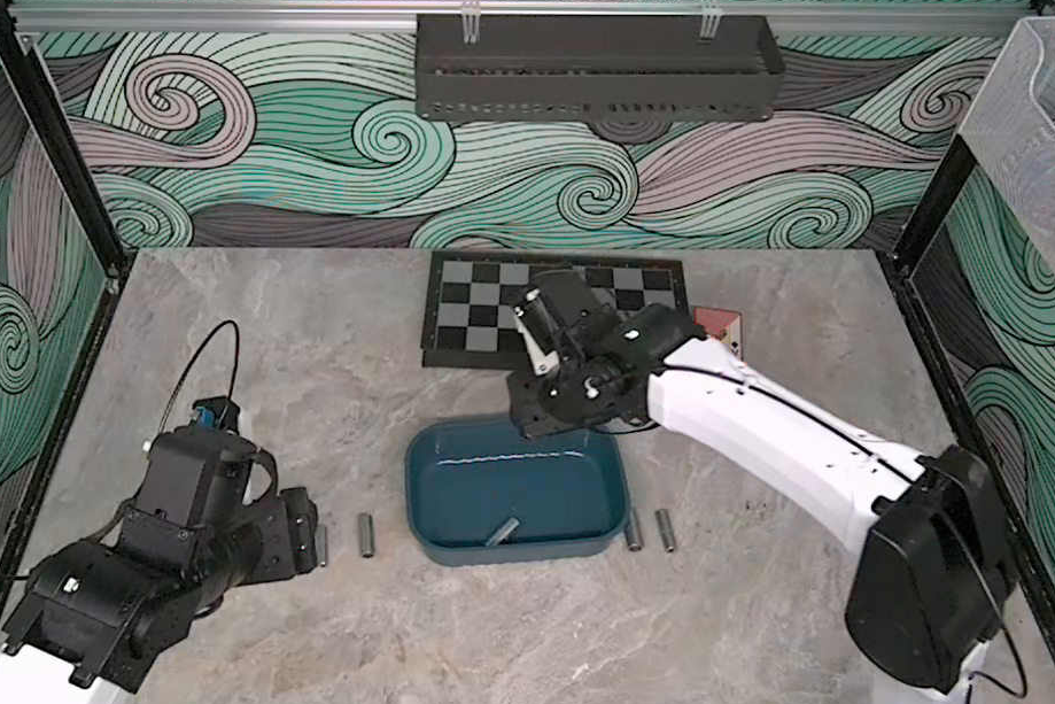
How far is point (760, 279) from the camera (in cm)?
121.1
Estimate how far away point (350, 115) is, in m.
1.096
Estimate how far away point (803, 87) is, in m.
1.062
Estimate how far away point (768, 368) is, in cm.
111.8
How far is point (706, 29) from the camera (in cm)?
96.0
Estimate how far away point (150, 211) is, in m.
1.219
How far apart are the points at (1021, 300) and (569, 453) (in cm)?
58.9
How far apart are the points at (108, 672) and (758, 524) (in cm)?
73.1
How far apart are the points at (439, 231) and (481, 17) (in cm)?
36.9
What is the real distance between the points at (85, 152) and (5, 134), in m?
0.135
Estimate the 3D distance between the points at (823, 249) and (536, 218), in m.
0.442
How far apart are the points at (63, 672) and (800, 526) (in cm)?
78.7
